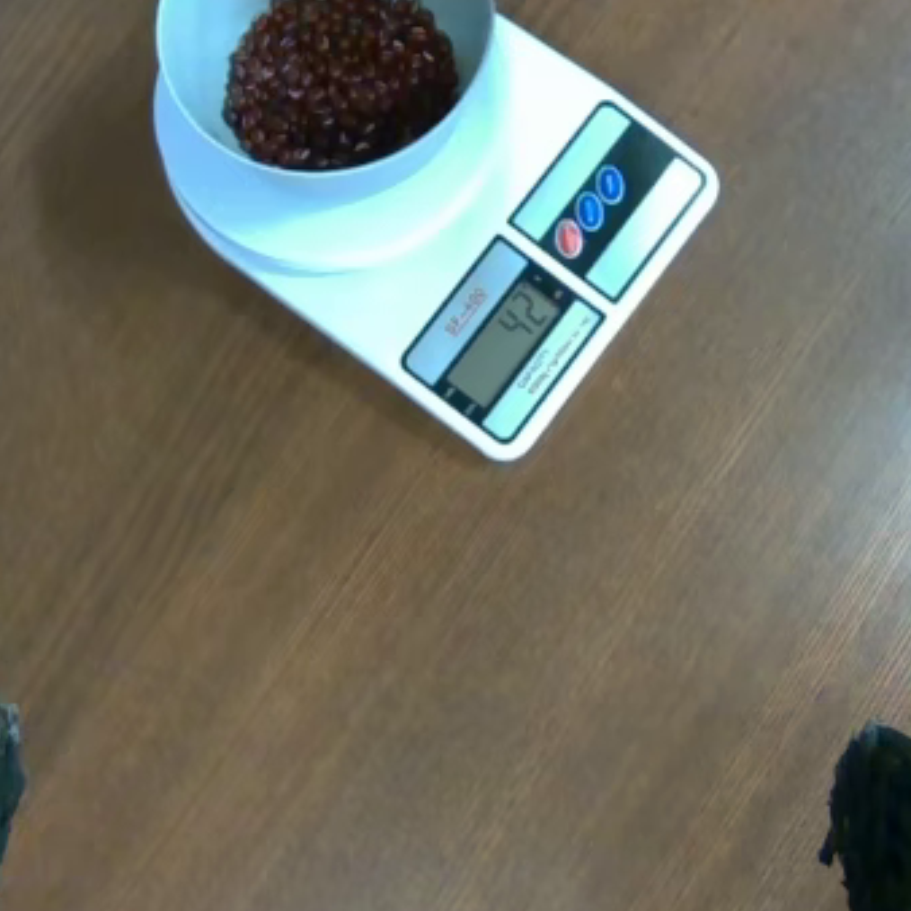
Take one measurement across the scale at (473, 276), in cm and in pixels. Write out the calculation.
Actual size ≈ 15.4 cm
Edges: (305, 316), (522, 28)
Apparent size = √((522 − 305)² + (316 − 28)²) = 361 px
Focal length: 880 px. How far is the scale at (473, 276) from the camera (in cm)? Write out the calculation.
Depth = focal length × actual size ÷ apparent size = 880 × 15.4 ÷ 361 = 37.5 cm
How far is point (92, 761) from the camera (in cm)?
35.5
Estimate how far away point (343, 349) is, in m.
0.376
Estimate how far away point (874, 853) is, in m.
0.091
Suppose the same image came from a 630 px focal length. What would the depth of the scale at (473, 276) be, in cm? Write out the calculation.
Depth = focal length × actual size ÷ apparent size = 630 × 15.4 ÷ 361 = 26.9 cm
